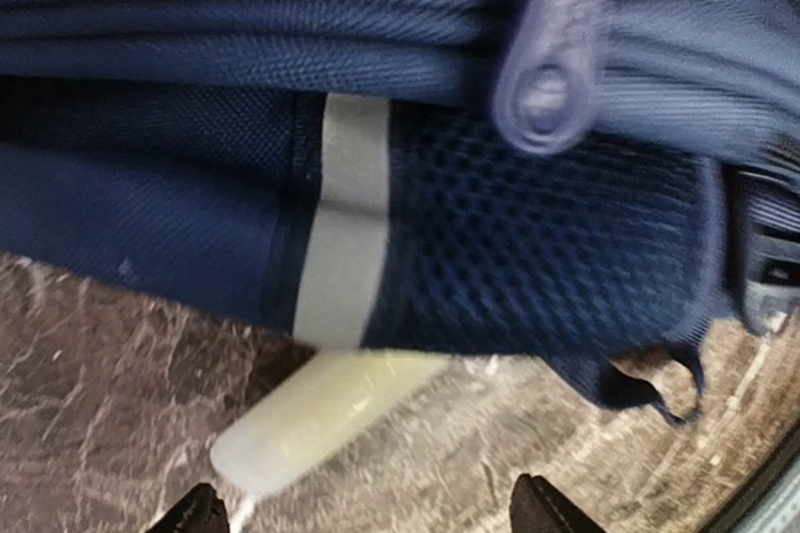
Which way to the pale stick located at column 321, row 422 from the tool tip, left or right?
left

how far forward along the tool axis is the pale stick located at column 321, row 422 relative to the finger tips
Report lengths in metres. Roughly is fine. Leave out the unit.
0.02

